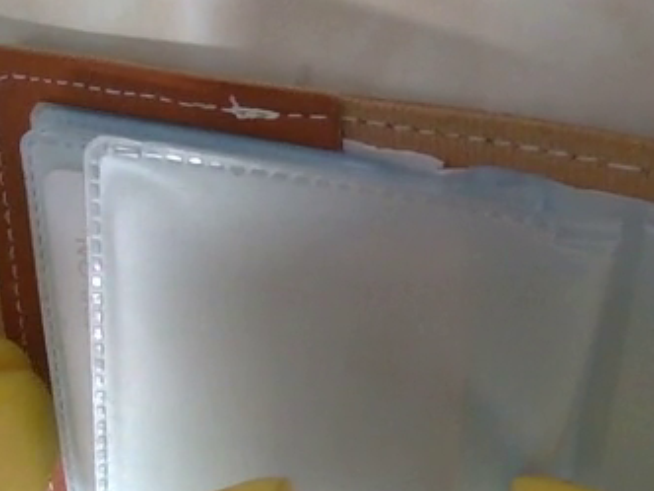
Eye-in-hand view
[INFO] lens-to-translucent sleeve at column 361, row 312 distance (m): 0.091
[INFO] camera depth of point column 424, row 32 (m): 0.084
[INFO] viewer distance to point column 524, row 357 (m): 0.086
[INFO] range to point column 251, row 367 (m): 0.100
[INFO] proximity winner point column 97, row 119 vs point column 534, row 48: point column 534, row 48
[INFO] lens-to-point column 180, row 413 distance (m): 0.108
[INFO] measured depth of point column 412, row 166 (m): 0.086
